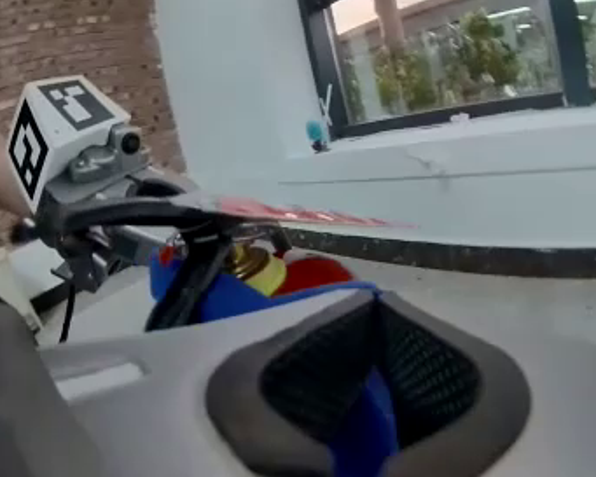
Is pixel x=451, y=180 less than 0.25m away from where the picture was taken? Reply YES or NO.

NO

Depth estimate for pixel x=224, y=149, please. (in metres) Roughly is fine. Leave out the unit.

1.39

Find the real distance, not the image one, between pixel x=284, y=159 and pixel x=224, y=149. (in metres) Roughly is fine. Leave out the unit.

0.55

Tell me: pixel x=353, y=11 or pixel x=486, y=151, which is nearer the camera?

pixel x=486, y=151

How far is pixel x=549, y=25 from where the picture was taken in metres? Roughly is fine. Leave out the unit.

0.34

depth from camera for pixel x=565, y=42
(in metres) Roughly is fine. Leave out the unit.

0.31

